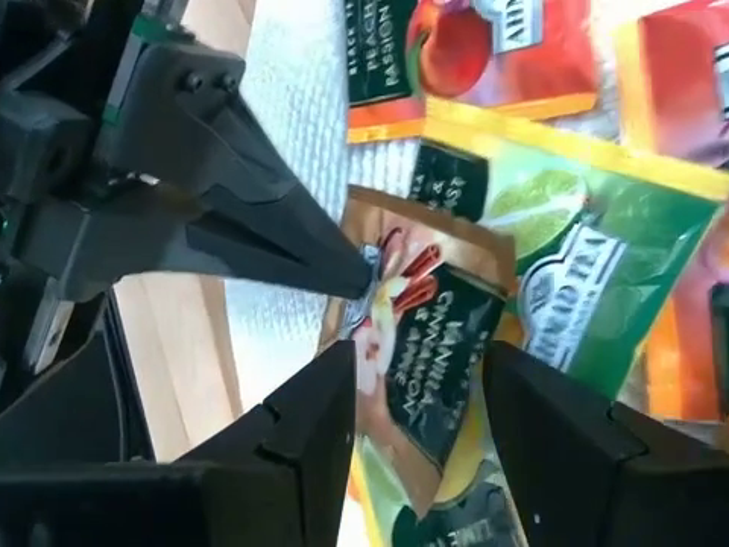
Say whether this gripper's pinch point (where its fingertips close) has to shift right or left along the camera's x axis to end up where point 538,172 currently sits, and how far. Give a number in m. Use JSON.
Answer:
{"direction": "right", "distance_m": 0.025}

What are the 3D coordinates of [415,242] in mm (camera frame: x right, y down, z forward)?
(14, -8, 133)

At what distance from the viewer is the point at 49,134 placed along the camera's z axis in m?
0.109

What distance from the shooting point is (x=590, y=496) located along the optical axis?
63 mm

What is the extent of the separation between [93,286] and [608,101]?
13.4 centimetres

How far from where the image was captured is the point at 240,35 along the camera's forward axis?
21.0cm

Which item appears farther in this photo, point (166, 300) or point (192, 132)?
point (166, 300)

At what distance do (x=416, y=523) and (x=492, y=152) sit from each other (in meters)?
0.096

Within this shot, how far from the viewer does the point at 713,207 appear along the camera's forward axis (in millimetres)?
83

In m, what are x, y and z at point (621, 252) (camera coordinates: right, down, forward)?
(0.050, -0.004, 0.094)

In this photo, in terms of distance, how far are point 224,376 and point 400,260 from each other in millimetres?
124

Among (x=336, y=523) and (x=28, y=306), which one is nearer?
(x=336, y=523)

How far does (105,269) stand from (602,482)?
0.127 meters

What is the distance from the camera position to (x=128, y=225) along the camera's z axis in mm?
129

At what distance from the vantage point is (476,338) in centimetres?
11.6

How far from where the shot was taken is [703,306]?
0.085m

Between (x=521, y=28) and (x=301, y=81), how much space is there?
0.089 meters

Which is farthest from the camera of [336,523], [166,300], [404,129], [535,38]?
[166,300]

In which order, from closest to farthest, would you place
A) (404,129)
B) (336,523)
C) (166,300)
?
(336,523)
(404,129)
(166,300)

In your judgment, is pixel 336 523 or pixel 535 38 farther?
pixel 535 38

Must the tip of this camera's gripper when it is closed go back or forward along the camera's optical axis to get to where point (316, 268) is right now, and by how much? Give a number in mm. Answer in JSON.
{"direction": "forward", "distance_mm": 37}

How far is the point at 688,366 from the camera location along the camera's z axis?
0.284 feet

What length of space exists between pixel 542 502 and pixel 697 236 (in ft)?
0.175

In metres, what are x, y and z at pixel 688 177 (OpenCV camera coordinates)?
(0.058, -0.017, 0.086)

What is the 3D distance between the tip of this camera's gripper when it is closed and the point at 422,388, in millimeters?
22

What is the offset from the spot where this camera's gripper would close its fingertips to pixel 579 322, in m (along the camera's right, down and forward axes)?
(0.031, -0.009, -0.010)

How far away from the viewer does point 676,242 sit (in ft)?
0.287
